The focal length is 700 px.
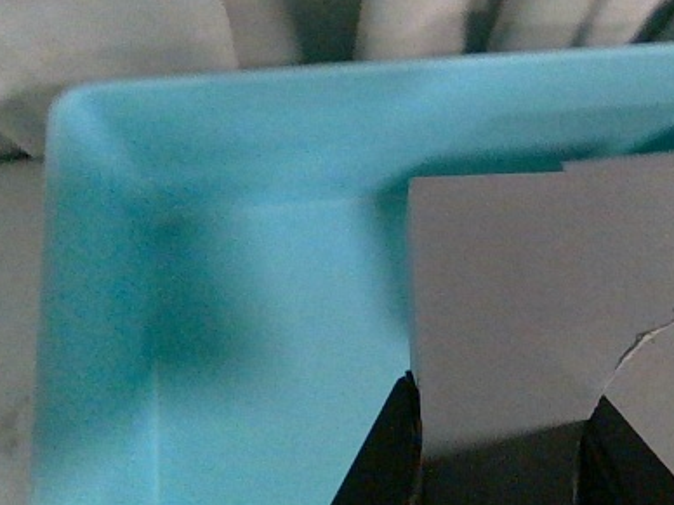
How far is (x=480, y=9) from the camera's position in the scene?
11.02 inches

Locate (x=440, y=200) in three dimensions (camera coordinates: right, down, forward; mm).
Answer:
(14, -7, 92)

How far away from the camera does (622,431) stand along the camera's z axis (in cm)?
8.3

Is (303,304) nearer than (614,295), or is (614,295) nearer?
(614,295)

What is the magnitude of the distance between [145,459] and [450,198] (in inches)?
9.64

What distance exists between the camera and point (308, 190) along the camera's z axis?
33.3cm

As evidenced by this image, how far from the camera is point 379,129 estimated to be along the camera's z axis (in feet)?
0.949

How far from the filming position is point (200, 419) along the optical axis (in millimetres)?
310

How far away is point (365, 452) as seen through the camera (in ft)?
0.271

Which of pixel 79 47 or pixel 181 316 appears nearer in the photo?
pixel 79 47

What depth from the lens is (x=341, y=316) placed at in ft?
1.066

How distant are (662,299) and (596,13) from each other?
21.5 cm

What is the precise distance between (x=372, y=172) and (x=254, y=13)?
0.089 meters

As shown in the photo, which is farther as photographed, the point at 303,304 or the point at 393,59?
the point at 303,304

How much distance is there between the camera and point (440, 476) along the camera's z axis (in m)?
0.086

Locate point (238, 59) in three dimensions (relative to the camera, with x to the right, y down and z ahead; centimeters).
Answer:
(-4.1, -8.1, 29.7)

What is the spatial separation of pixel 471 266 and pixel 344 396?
23.1cm

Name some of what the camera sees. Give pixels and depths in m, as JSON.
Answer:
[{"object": "box", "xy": [160, 337], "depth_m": 0.324}]
